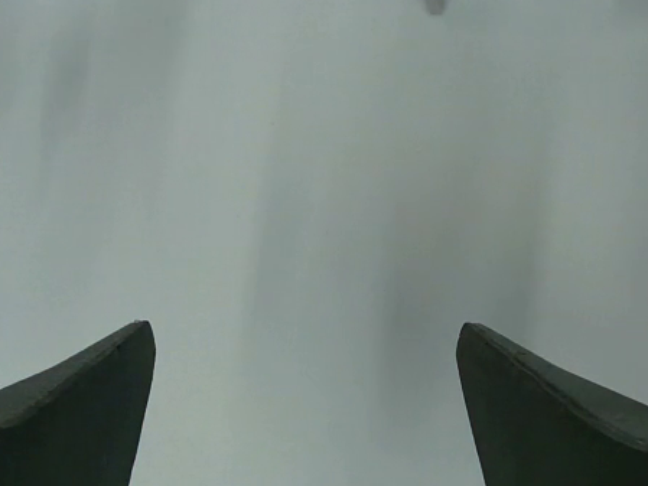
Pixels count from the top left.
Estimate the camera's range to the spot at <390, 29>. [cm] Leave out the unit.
31.5

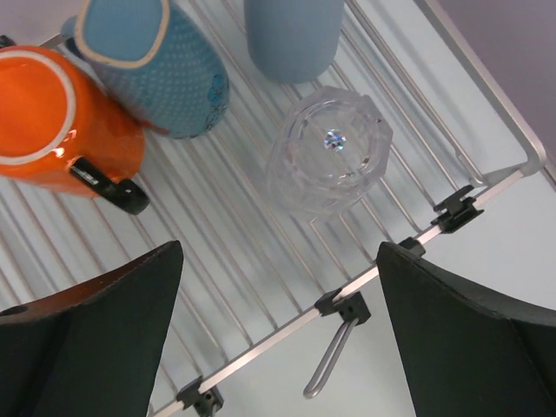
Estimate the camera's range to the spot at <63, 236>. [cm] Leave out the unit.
31.6

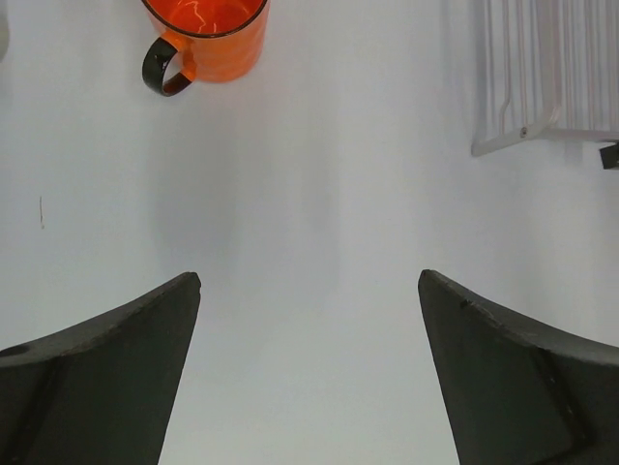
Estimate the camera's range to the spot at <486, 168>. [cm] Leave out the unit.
36.7

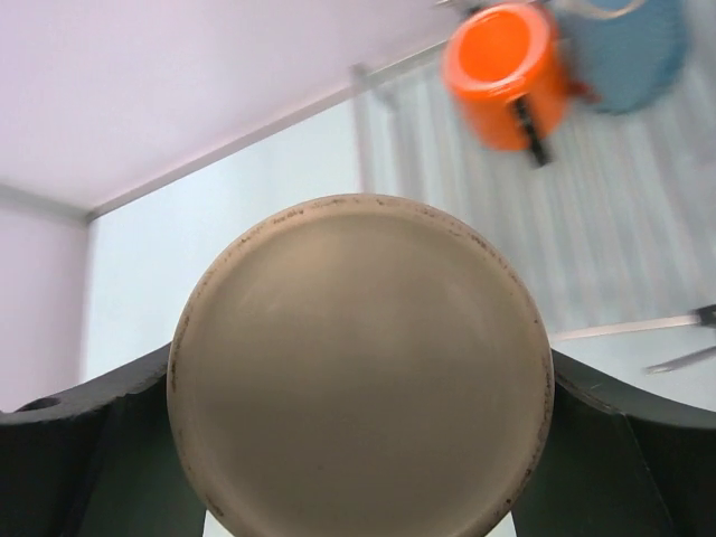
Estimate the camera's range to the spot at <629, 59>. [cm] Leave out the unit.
28.9

